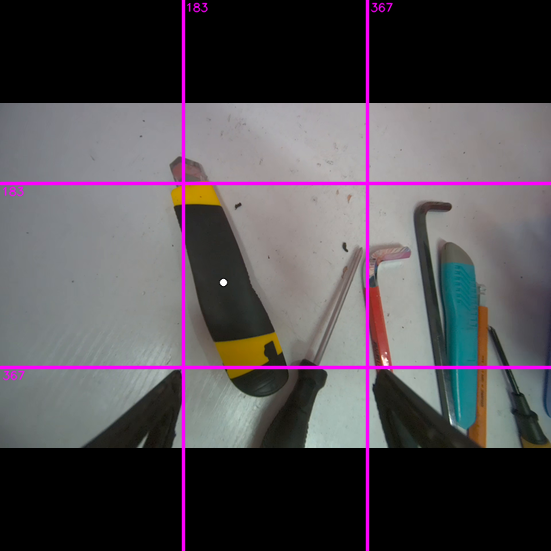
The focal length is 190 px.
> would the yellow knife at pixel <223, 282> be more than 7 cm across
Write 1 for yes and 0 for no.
0
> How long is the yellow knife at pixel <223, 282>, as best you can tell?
approx. 14.1 cm
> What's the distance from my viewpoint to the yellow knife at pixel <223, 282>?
approx. 12.4 cm
